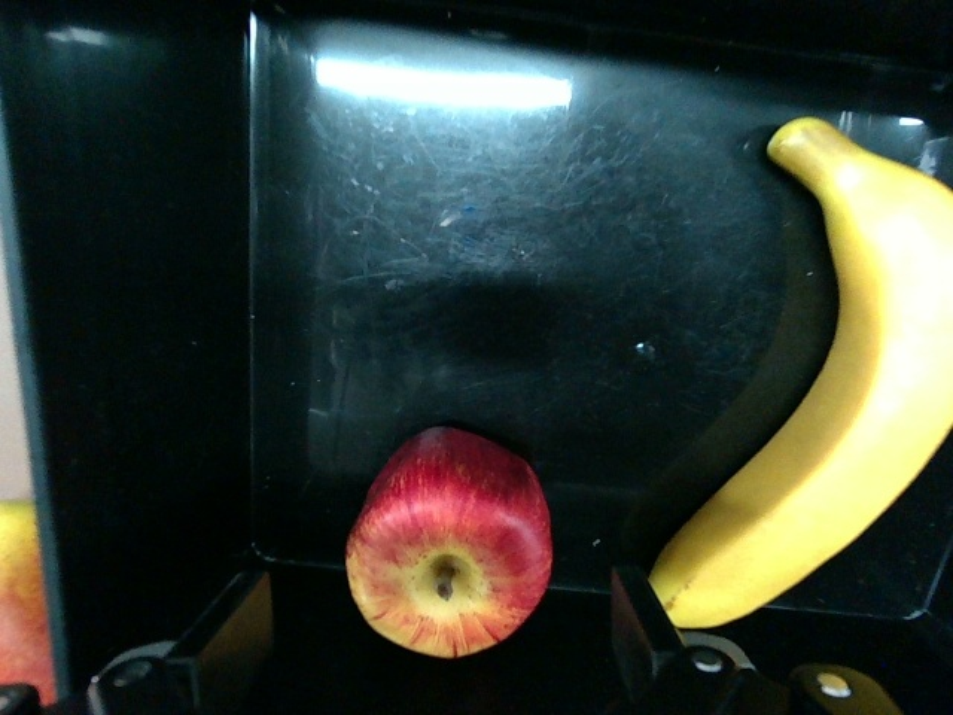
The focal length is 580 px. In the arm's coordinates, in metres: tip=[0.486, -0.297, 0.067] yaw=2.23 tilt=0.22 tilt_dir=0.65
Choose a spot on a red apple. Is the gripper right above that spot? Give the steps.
Red apple: at (448, 542)
Spot straight below the gripper: (447, 557)
Error right in the image ≈ 0.001 m
Error up in the image ≈ 0.005 m
Image right, in the arm's axes = (cos(yaw), sin(yaw)) = (cos(2.23), sin(2.23)) = (-0.612, 0.790)
Image up, in the arm's axes = (-sin(yaw), cos(yaw)) = (-0.790, -0.612)
Move = error right × image right + error up × image up = 0.001 × (-0.612, 0.790) + 0.005 × (-0.790, -0.612) = (-0.005, -0.002) m
Goal = tip + move = (0.486, -0.297) + (-0.005, -0.002) = (0.481, -0.299) m
Distance to move = √((-0.005)² + (-0.002)²) = 0.005 m
Lined up (within 0.02 m)? 0.005 < 0.02, so yes
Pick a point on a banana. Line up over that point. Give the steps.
Banana: at (850, 434)
Spot straight below the gripper: (447, 557)
Error right in the image ≈ 0.136 m
Error up in the image ≈ 0.025 m
Image right, in the arm's axes = (cos(yaw), sin(yaw)) = (cos(2.23), sin(2.23)) = (-0.612, 0.790)
Image up, in the arm's axes = (-sin(yaw), cos(yaw)) = (-0.790, -0.612)
Move = error right × image right + error up × image up = 0.136 × (-0.612, 0.790) + 0.025 × (-0.790, -0.612) = (-0.103, 0.092) m
Goal = tip + move = (0.486, -0.297) + (-0.103, 0.092) = (0.383, -0.205) m
Distance to move = √((-0.103)² + 0.092²) = 0.138 m
Lined up to begin with (within 0.02 m)? 0.138 ≥ 0.02, so no
